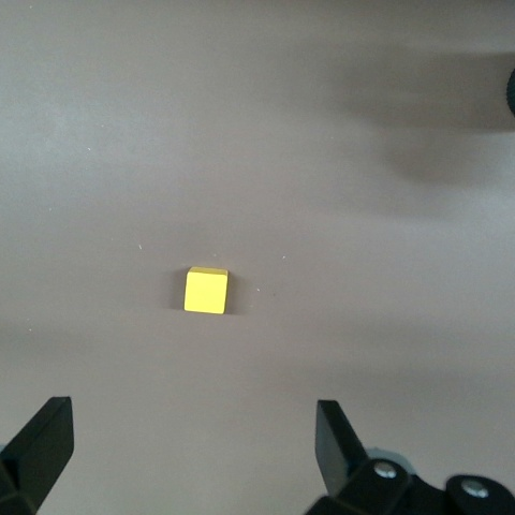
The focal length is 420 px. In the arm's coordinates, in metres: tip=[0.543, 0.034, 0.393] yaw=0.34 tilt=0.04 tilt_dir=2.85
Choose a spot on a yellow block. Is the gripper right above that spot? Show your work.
Yellow block: pixel (207, 283)
Where the gripper would land: (223, 282)
Gap right in the image ≈ -0.020 m
Gap up in the image ≈ -0.002 m
Image right, in the arm's axes = (cos(yaw), sin(yaw)) = (cos(0.34), sin(0.34)) = (0.943, 0.333)
Image up, in the arm's axes = (-sin(yaw), cos(yaw)) = (-0.333, 0.943)
Move = gap right × image right + gap up × image up = -0.020 × (0.943, 0.333) + (-0.002) × (-0.333, 0.943) = (-0.018, -0.009) m
Goal = tip + move = (0.543, 0.034) + (-0.018, -0.009) = (0.525, 0.025) m
Distance to move = √((-0.018)² + (-0.009)²) = 0.02012 m
Lined up (within 0.02 m)? 0.02012 ≥ 0.02, so no
